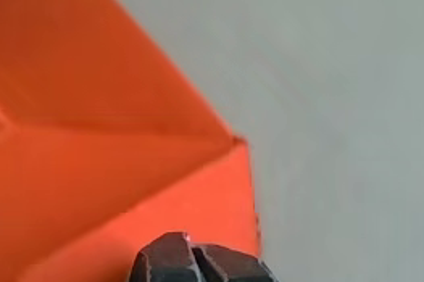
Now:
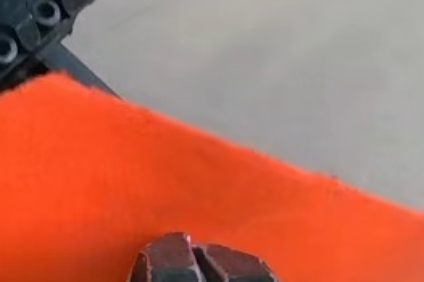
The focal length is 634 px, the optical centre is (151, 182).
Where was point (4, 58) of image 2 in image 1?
moved
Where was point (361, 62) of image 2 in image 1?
[196, 16]
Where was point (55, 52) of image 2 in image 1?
moved
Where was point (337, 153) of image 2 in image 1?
hidden
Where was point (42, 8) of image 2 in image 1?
moved
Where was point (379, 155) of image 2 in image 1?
hidden
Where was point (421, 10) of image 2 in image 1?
out of view
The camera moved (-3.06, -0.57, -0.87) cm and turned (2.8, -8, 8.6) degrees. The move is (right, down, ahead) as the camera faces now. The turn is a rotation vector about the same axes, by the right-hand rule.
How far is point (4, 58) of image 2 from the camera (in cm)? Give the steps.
Same point in image 1: it moved, so can't triangulate
Depth ~ 10.2 cm
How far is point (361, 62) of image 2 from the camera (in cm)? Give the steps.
Same point in image 1: (196, 16)
Lens distortion: small
With the camera's turn undone = (196, 16) rotated by (-2.8, 8, -8.6) degrees = (262, 35)
Shift in x = 262 - 361 = -99 px
Pixels from centre = 262 - 151 = 111 px
Depth = (focal length * move right - pixels from centre * move ahead) / shift = (634 * (-3.06) - 111 * (-0.87)) / (-99) = (-1940.04 - (-96.57)) / (-99) = -1843.47 / (-99) = 18.6 cm
